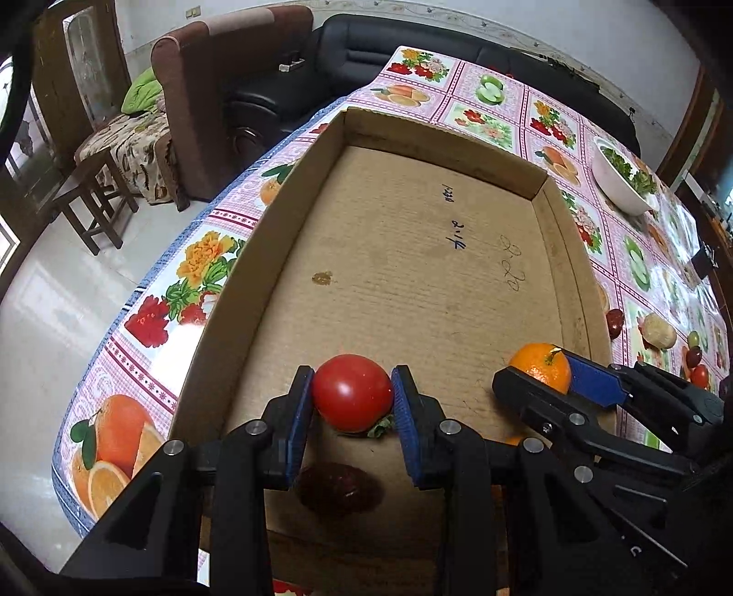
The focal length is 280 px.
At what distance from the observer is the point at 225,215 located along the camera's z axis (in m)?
0.185

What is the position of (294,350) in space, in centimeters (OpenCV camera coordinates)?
(-2.9, 2.5, 13.9)

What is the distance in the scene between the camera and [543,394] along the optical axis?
90 mm

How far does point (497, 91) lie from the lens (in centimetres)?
32.4

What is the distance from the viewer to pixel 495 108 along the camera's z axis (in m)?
0.322

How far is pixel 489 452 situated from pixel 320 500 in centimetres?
6.7

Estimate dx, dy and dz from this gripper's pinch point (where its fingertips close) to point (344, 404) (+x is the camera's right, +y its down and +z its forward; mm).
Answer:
(-3, 4, -30)

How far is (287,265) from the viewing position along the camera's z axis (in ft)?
0.538

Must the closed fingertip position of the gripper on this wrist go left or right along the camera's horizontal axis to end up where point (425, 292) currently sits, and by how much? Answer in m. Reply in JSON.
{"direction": "right", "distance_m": 0.043}

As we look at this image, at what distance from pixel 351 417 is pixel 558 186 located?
34.3cm

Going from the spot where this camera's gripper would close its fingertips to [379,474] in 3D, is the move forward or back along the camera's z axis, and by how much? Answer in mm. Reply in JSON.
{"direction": "back", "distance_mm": 19}

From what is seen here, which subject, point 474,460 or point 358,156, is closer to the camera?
point 474,460

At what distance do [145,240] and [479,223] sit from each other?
155.9cm

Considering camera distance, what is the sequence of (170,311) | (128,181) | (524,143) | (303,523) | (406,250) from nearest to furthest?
1. (303,523)
2. (170,311)
3. (406,250)
4. (524,143)
5. (128,181)

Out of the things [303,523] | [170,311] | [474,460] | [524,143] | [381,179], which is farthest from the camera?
[524,143]

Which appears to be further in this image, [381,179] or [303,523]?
[381,179]

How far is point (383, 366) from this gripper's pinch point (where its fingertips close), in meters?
0.017

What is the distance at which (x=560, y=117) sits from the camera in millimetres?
312

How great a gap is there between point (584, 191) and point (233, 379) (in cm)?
43.0

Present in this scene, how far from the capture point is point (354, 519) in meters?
0.100

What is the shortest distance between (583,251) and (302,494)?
228 mm

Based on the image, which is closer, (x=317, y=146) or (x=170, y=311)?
(x=170, y=311)

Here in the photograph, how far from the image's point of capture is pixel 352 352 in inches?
5.50

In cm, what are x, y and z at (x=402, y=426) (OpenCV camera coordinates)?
(1.8, 4.4, 9.1)

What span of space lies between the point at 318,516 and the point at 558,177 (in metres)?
0.408

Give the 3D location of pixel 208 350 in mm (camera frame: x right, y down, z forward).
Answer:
(-59, 21, 104)

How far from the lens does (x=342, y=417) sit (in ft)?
0.333
